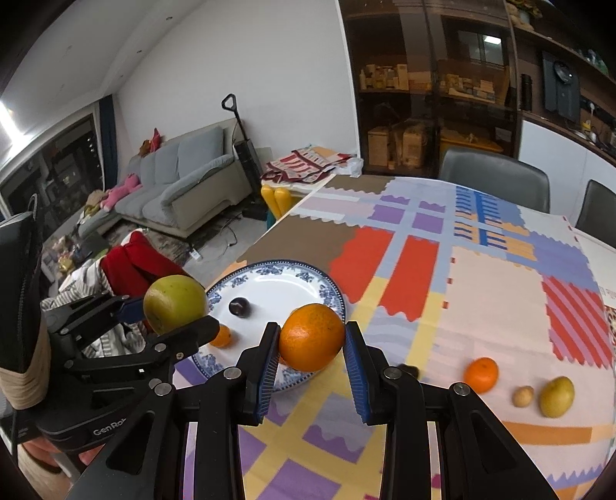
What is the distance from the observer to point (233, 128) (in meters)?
1.729

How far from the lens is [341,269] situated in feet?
1.199

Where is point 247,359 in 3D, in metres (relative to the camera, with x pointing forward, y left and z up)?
(0.085, 0.025, -0.037)

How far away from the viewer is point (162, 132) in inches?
92.40

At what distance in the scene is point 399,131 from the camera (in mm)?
1095

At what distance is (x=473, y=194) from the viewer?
19.61 inches

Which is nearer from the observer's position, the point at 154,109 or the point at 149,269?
the point at 149,269

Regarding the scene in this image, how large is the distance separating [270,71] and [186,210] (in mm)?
1257

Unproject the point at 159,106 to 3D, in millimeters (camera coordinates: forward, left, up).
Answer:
(2039, 1926, 2018)

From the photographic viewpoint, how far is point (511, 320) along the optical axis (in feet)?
0.774

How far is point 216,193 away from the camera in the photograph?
182.9cm

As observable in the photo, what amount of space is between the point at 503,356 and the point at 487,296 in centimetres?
9.9

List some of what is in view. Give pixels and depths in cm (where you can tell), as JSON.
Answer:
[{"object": "dark plum", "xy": [240, 307], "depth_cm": 30.5}, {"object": "yellow-green fruit", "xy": [556, 396]}, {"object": "small brown fruit", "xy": [523, 396]}, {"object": "small orange", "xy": [222, 335]}]

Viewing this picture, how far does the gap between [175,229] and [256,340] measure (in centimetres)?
182.5

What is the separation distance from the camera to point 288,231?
468 mm

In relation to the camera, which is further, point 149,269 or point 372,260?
point 149,269

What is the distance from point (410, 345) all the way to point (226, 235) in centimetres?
190.5

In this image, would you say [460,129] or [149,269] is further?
[460,129]
